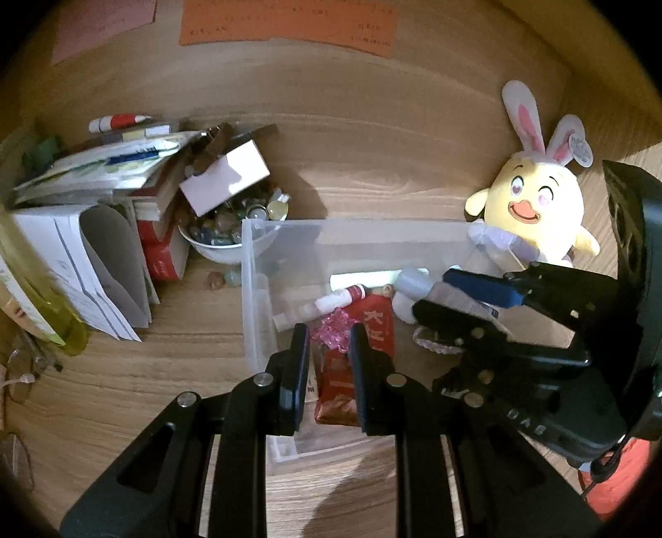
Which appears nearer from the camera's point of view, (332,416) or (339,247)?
(332,416)

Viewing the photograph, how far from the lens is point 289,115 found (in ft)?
0.726

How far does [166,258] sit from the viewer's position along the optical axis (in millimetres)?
183

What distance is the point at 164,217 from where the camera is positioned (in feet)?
0.571

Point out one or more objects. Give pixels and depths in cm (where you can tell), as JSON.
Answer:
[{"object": "small white box", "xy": [224, 178], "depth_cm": 18.2}, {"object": "yellow-green bottle", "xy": [49, 315]}, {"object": "red packet", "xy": [375, 326], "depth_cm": 21.2}, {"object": "yellow bunny plush", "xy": [533, 207], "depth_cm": 23.3}, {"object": "pink translucent trinket", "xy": [331, 332], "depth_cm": 19.1}, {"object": "clear plastic bin", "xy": [257, 290]}]

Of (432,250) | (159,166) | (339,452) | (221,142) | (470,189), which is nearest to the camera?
(159,166)

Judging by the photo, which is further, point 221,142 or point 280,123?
point 280,123

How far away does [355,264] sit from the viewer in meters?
0.238

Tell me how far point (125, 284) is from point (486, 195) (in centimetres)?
44.6

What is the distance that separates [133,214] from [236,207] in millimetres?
93

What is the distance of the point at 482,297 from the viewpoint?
148mm

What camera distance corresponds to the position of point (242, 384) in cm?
7.3

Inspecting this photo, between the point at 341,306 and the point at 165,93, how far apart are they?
27.0 cm

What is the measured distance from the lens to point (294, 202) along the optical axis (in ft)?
0.972

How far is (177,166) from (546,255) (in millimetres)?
396

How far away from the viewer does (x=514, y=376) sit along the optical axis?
0.081 m

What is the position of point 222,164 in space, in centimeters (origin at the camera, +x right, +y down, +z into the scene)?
(-8.6, -8.2, 17.6)

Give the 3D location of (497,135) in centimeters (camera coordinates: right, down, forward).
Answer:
(23.7, -18.9, 26.9)
